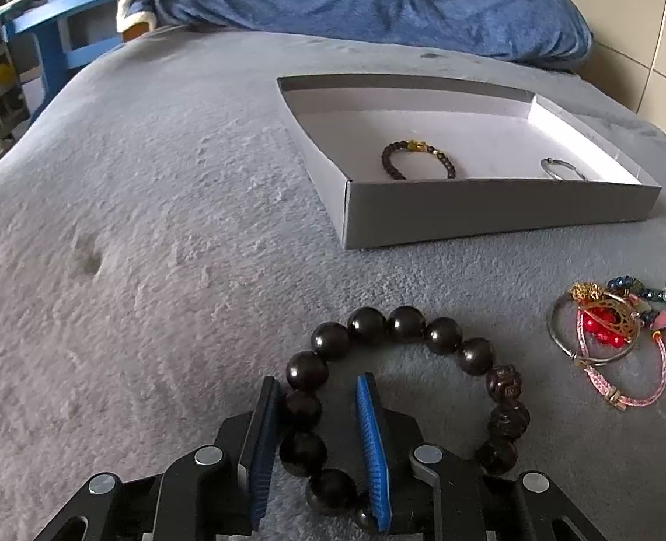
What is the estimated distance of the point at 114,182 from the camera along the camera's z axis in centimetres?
21.2

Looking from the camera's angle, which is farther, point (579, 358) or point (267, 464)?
point (579, 358)

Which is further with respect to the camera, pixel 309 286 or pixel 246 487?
pixel 309 286

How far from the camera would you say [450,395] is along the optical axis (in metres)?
0.12

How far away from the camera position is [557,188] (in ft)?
0.56

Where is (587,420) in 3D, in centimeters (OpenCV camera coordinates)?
(10.2, 5.7, 10.8)

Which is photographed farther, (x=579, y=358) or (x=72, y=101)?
(x=72, y=101)

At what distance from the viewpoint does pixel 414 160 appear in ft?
0.78

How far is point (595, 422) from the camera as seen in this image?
106 mm

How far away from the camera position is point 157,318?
0.14 meters

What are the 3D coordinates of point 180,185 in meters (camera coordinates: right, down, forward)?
(-0.095, -0.055, 0.208)

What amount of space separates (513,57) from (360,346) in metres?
1.04

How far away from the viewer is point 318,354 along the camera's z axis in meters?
0.12

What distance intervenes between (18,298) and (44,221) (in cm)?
7.0

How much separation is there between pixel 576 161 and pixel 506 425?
1.014 ft

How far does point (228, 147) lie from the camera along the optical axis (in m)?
0.25

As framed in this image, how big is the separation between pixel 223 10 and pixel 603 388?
1.05m
